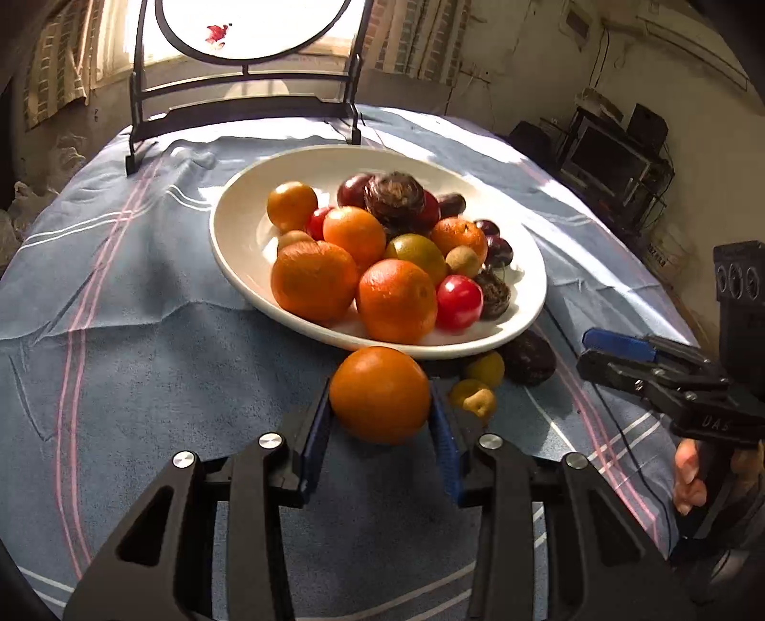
The orange width (millimeters)? No need to be exact. Reply in plain English. Around 38 millimeters, I'd say.
What distance is the orange from the camera at (millimeters)? No need to be exact. Reply in plain English. It's 97 millimeters away.
How far is the round back panel from me, looking through this camera (millimeters)? No need to be exact. Reply in plain English. I'd estimate 753 millimeters.
How far is the white oval plate from me, looking through this camera (millimeters)? No need to be exact. Reply in plain English. Its depth is about 165 millimeters.
